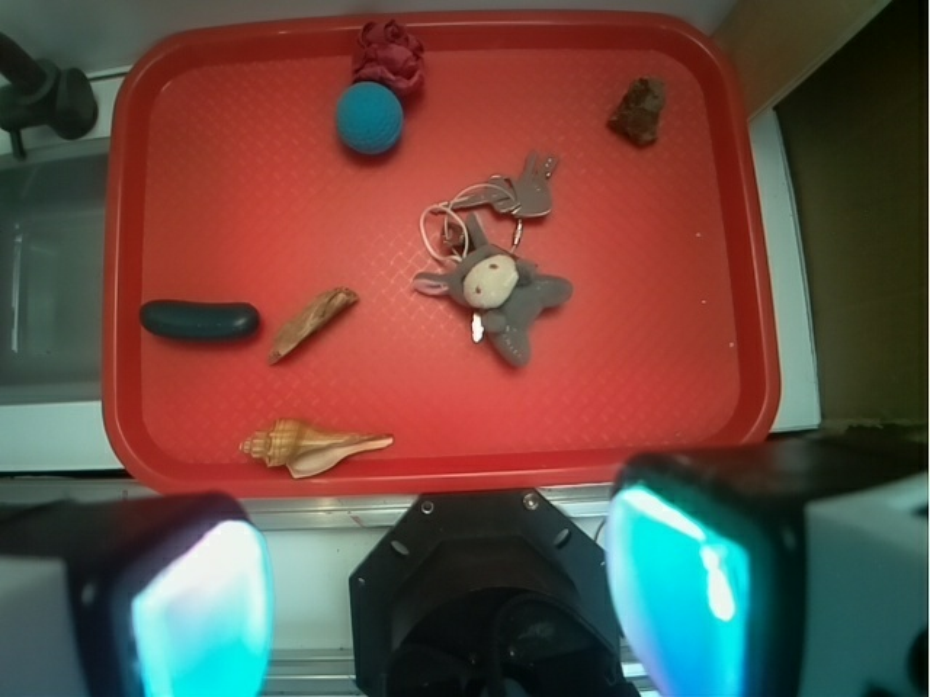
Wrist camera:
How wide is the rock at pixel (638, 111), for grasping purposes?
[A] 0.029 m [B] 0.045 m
[A] 0.029 m
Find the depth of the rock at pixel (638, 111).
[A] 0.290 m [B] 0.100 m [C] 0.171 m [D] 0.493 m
[A] 0.290 m
